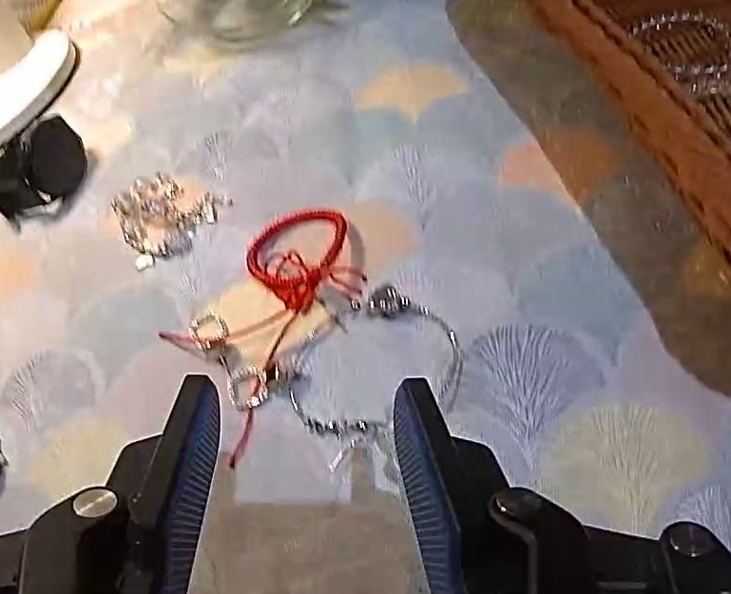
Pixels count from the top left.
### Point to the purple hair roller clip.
can't see any purple hair roller clip

